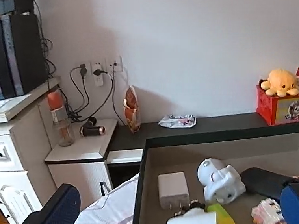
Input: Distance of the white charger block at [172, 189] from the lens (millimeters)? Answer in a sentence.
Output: In this image, the depth of the white charger block at [172, 189] is roughly 315 millimeters.
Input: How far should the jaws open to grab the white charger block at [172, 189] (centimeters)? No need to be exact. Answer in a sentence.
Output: Width-wise, the white charger block at [172, 189] comes in at 4 centimeters.
